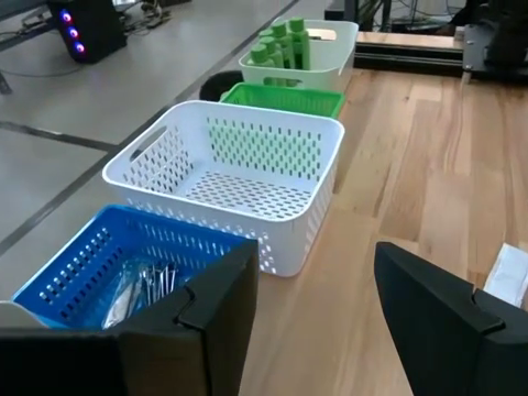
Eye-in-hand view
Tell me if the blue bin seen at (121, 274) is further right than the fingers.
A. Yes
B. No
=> B
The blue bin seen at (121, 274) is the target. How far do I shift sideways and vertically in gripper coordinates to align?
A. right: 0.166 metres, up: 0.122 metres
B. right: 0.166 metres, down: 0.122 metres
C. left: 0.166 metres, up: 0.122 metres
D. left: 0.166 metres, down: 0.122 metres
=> D
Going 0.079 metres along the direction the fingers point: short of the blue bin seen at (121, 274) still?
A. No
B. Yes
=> B
